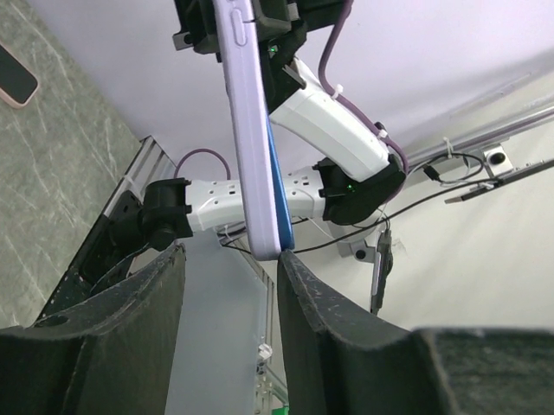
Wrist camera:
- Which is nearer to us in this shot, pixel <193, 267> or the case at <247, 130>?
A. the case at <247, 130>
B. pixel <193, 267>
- A
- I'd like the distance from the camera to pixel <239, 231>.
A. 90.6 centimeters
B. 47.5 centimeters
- A
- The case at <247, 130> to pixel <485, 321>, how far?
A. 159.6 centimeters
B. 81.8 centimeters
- A
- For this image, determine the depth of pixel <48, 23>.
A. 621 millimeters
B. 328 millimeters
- A
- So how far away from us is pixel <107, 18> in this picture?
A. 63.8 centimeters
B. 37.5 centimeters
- A
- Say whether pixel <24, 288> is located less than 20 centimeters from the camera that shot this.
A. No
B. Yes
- A
